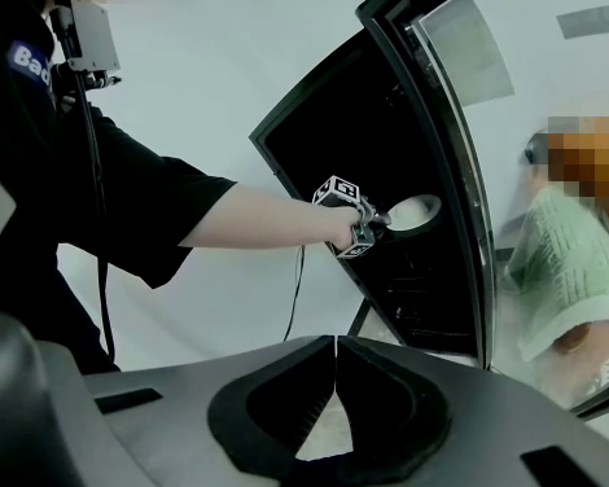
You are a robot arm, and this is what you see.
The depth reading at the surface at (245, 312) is 69.3 centimetres.
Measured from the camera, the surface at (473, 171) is 17.6 centimetres away.
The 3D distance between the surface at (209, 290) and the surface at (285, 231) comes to 47.3 centimetres.
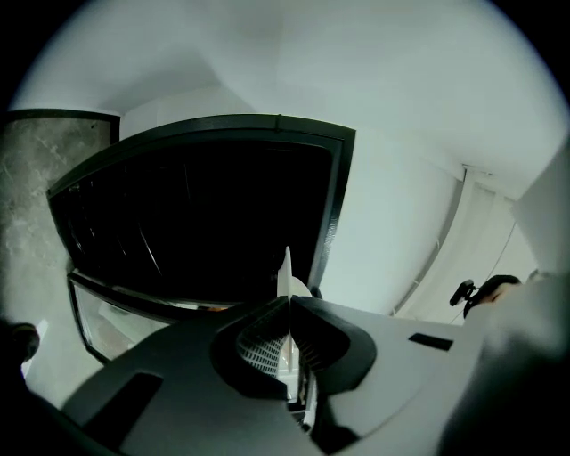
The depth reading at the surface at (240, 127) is 13.3 centimetres.
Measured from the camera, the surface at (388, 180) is 69.1 centimetres away.
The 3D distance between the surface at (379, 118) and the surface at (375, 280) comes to 127.8 centimetres.
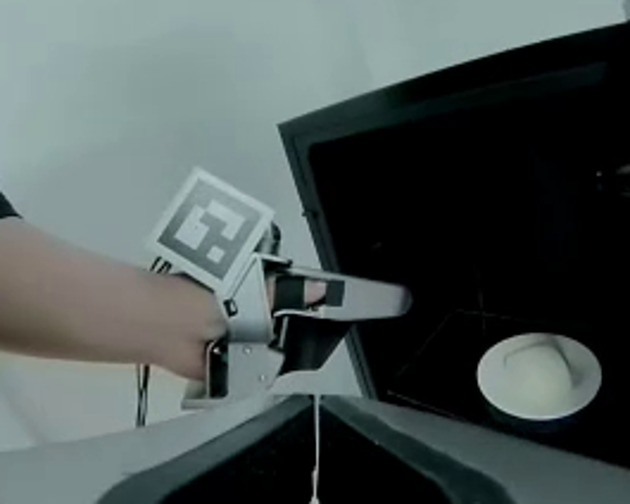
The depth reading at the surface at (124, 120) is 58.0 centimetres.
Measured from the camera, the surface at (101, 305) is 22.7 centimetres away.
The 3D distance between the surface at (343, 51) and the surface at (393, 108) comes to 64.3 centimetres.
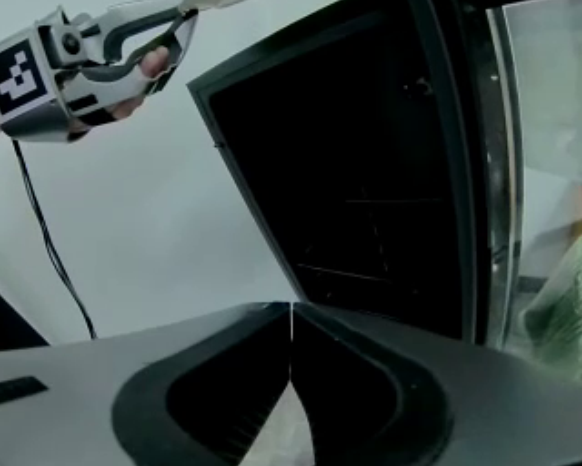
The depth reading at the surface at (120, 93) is 16.4 centimetres.
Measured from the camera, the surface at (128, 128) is 57.3 centimetres away.
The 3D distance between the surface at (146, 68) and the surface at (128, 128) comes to 50.9 centimetres.
